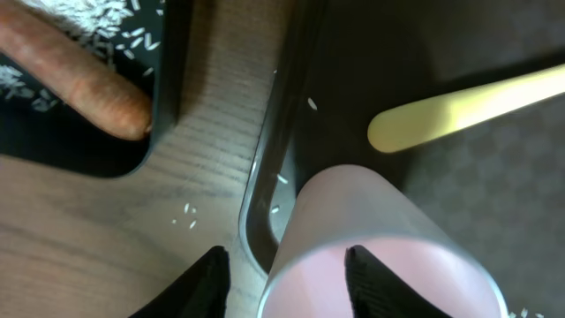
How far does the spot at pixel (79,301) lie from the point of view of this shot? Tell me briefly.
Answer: The spot at pixel (79,301) sits about 207 mm away.
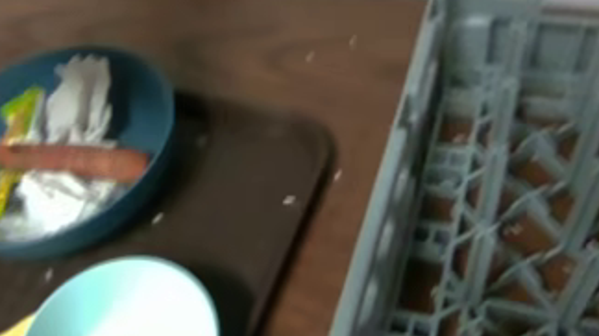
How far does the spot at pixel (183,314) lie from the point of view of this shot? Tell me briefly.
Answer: The spot at pixel (183,314) sits about 362 mm away.
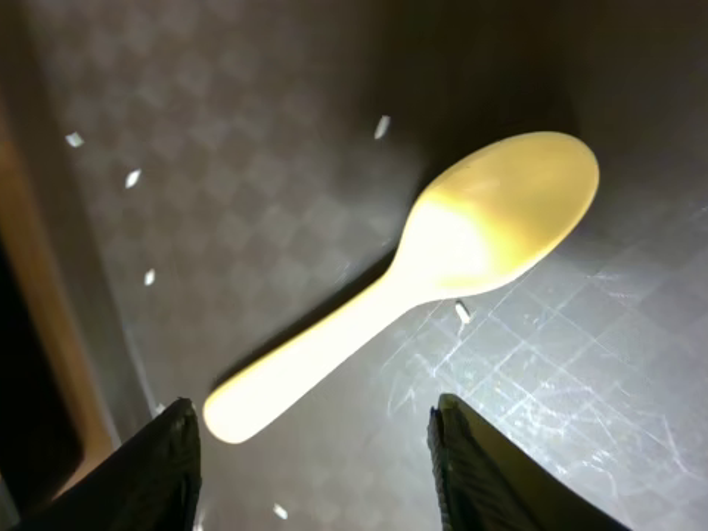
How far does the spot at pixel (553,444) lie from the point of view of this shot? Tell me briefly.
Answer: The spot at pixel (553,444) sits about 151 mm away.
